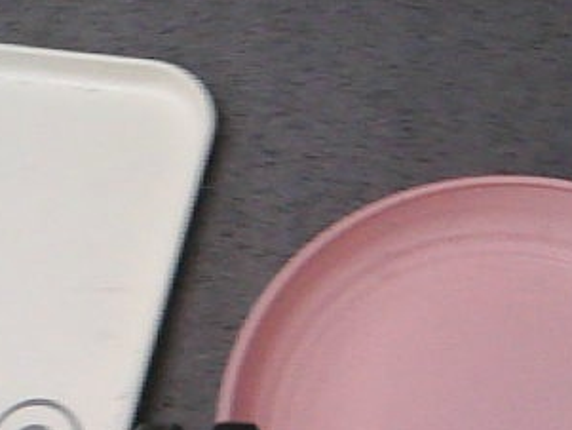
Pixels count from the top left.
What margin of depth does the spot at pixel x=75, y=59 have over the spot at pixel x=246, y=347? -> 89 millimetres.
What margin of depth does the spot at pixel x=363, y=18 have over the spot at pixel x=217, y=392? -> 100 millimetres.
What is the Euclidean distance between the spot at pixel x=246, y=347 and the spot at pixel x=443, y=322? -> 75 millimetres.
